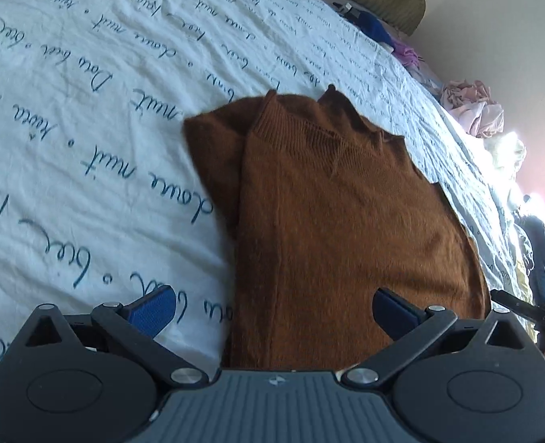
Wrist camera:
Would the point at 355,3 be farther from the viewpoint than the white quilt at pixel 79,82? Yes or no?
yes
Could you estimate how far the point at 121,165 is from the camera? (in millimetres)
174 millimetres
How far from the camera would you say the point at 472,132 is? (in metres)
0.903 metres
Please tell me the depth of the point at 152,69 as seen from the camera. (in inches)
8.6 inches
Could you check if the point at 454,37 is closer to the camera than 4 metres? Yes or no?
yes
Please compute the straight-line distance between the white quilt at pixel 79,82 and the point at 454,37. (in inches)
99.3 inches
